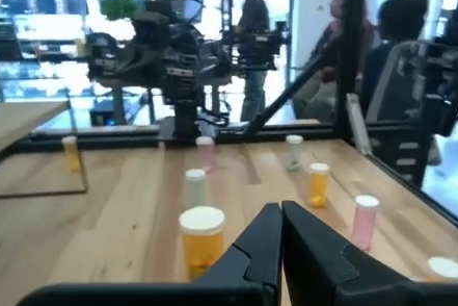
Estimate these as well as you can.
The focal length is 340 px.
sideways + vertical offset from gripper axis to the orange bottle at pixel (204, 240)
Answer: left by 5.3 centimeters, down by 13.2 centimeters
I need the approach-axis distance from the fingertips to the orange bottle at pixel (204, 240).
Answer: 18.4 centimeters
